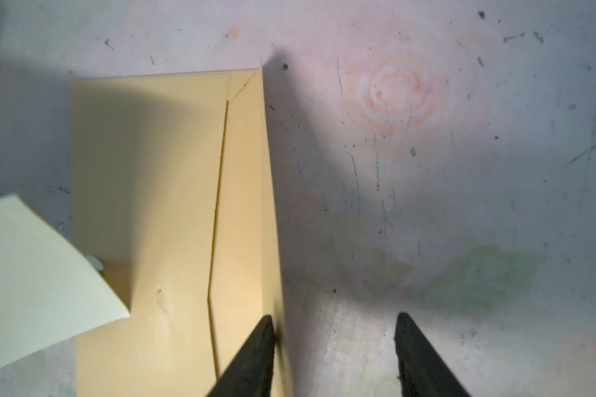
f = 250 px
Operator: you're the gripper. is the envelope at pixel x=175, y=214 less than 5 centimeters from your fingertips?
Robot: no
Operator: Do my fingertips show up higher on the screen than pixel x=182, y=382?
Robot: yes
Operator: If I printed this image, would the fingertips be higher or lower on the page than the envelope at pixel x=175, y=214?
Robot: lower
